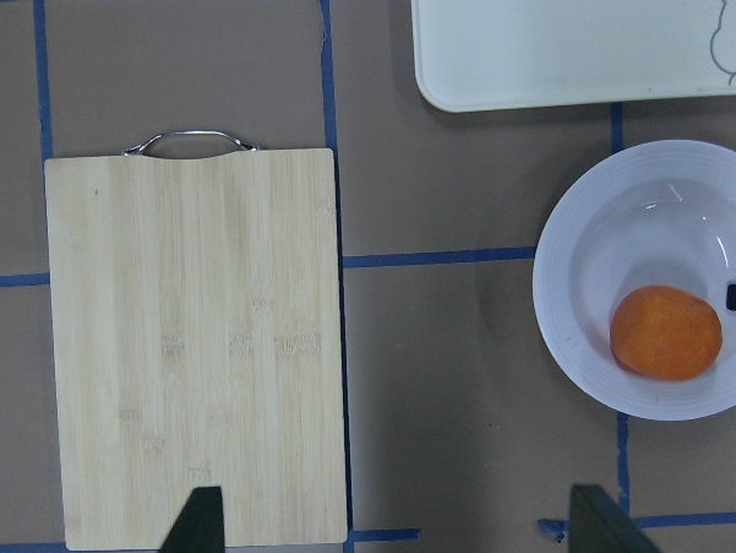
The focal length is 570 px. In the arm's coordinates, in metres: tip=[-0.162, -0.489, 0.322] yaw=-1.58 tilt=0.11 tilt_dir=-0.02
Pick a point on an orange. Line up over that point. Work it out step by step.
Orange: pixel (666, 331)
Going straight down, the gripper lands at: (365, 362)
Offset right in the image ≈ 0.224 m
Offset up in the image ≈ 0.026 m
Image right, in the arm's axes = (cos(yaw), sin(yaw)) = (cos(-1.58), sin(-1.58)) = (-0.009, -1.000)
Image up, in the arm's axes = (-sin(yaw), cos(yaw)) = (1.000, -0.009)
Move = offset right × image right + offset up × image up = 0.224 × (-0.009, -1.000) + 0.026 × (1.000, -0.009) = (0.024, -0.224) m
Target = tip + move = (-0.162, -0.489) + (0.024, -0.224) = (-0.138, -0.713) m
Length of the move = √(0.024² + (-0.224)²) = 0.225 m
Already lined up (within 0.02 m)? 0.225 ≥ 0.02, so no
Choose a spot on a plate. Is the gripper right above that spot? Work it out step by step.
Plate: pixel (647, 217)
Going straight down, the gripper lands at: (365, 362)
Offset right in the image ≈ 0.236 m
Offset up in the image ≈ 0.117 m
Image right, in the arm's axes = (cos(yaw), sin(yaw)) = (cos(-1.58), sin(-1.58)) = (-0.009, -1.000)
Image up, in the arm's axes = (-sin(yaw), cos(yaw)) = (1.000, -0.009)
Move = offset right × image right + offset up × image up = 0.236 × (-0.009, -1.000) + 0.117 × (1.000, -0.009) = (0.115, -0.237) m
Target = tip + move = (-0.162, -0.489) + (0.115, -0.237) = (-0.047, -0.726) m
Length of the move = √(0.115² + (-0.237)²) = 0.263 m
Lined up (within 0.02 m)? 0.263 ≥ 0.02, so no
